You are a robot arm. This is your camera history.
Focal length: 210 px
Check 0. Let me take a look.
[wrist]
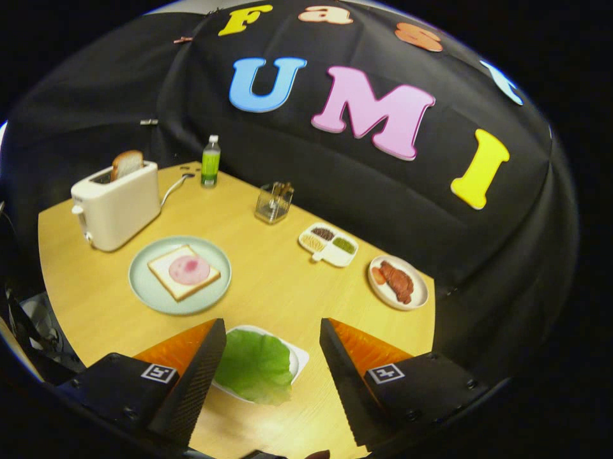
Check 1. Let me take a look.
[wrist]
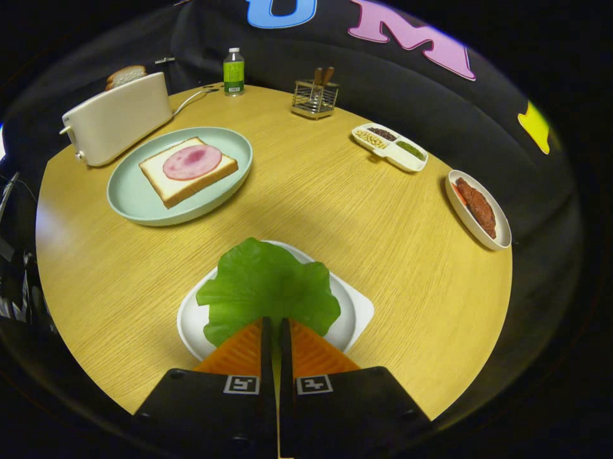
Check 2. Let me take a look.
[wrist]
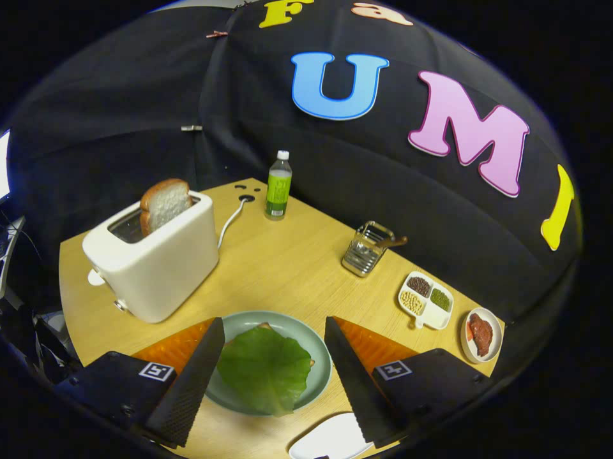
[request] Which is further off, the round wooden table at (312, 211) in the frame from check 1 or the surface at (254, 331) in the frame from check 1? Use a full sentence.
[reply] Measured from the camera, the farther of the round wooden table at (312, 211) in the frame from check 1 and the surface at (254, 331) in the frame from check 1 is the round wooden table at (312, 211) in the frame from check 1.
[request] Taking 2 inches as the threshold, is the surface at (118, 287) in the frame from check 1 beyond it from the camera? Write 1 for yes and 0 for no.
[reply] 1
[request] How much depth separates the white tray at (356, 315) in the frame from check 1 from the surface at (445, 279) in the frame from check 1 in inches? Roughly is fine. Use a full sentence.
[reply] Relative to the white tray at (356, 315) in the frame from check 1, the surface at (445, 279) in the frame from check 1 is further back by 2 inches.
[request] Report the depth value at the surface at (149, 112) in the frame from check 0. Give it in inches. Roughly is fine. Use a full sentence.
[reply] The camera sees the surface at (149, 112) in the frame from check 0 at a depth of 29 inches.
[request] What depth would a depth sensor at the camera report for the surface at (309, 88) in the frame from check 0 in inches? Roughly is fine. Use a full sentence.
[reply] From the lens, the surface at (309, 88) in the frame from check 0 is about 22 inches away.
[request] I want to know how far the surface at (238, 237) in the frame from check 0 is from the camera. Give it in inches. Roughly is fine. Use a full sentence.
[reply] Relative to the camera, the surface at (238, 237) in the frame from check 0 sits at a depth of 20 inches.
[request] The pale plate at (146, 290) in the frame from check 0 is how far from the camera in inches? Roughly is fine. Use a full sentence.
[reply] In camera coordinates, the pale plate at (146, 290) in the frame from check 0 has a depth of 11 inches.
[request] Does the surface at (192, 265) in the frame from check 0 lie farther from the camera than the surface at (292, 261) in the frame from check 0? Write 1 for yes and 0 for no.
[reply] 0
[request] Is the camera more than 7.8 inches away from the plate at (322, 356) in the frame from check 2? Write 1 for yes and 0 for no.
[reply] 1
